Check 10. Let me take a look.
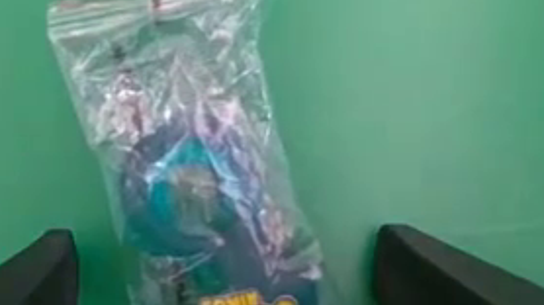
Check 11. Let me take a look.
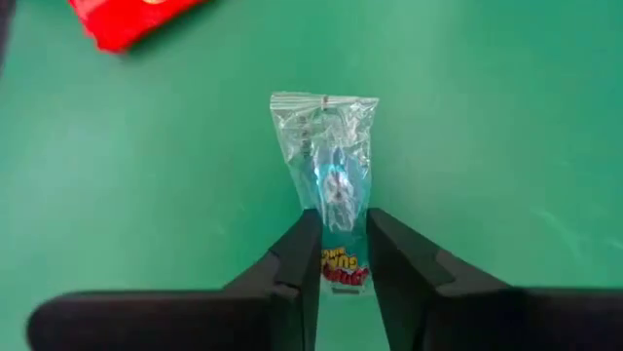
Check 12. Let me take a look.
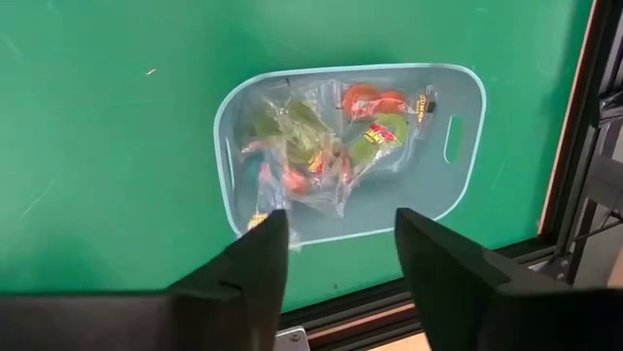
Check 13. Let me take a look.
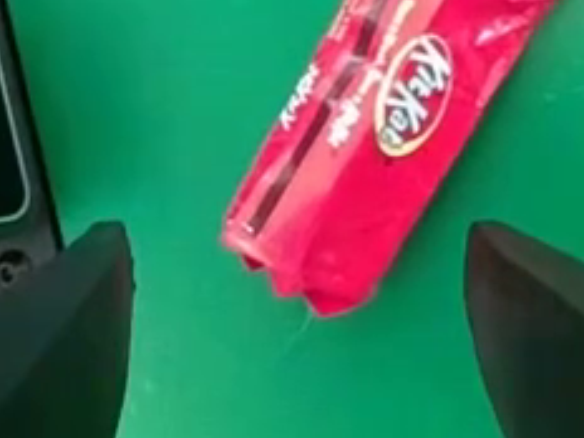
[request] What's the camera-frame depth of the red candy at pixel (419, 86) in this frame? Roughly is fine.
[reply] 13 centimetres
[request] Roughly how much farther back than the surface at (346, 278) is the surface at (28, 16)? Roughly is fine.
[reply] 3 centimetres
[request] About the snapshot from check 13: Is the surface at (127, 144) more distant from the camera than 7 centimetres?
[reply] yes
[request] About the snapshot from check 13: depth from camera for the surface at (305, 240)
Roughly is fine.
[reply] 14 centimetres
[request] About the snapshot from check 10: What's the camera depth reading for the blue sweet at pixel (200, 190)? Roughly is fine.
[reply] 10 centimetres
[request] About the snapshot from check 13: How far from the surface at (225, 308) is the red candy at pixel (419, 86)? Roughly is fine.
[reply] 6 centimetres
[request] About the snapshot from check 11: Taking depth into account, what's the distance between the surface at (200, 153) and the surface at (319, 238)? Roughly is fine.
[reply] 8 centimetres
